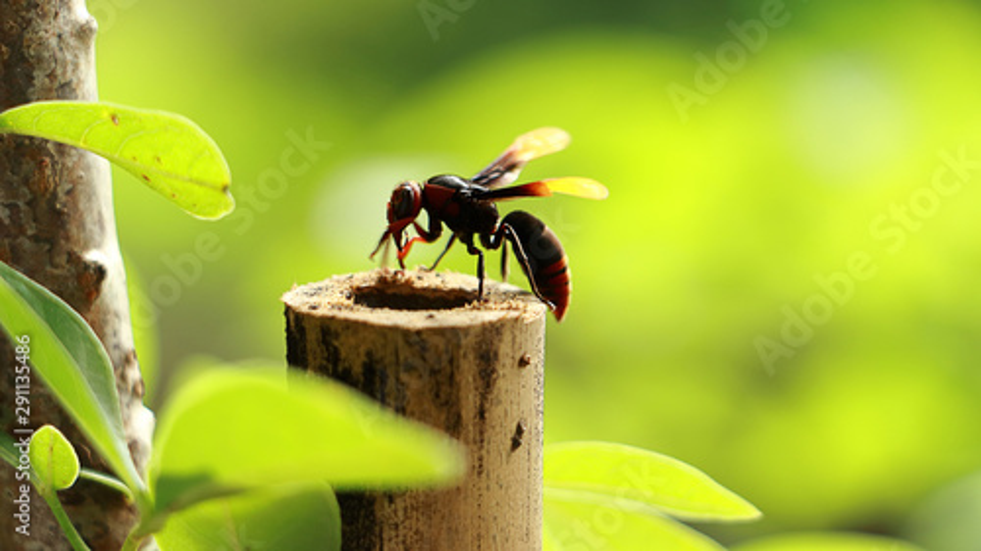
How far back from the surface at (228, 393) is the hollow bamboo tube seen at (440, 393) along the optical axis? Answer: About 2.1 centimetres.
How far back from the surface at (50, 353) is the yellow-green leaf seen at (638, 481) along the optical axis? Answer: About 2.3 centimetres.
What's the range from the camera to the surface at (12, 214)? Answer: 13.1 centimetres, roughly.
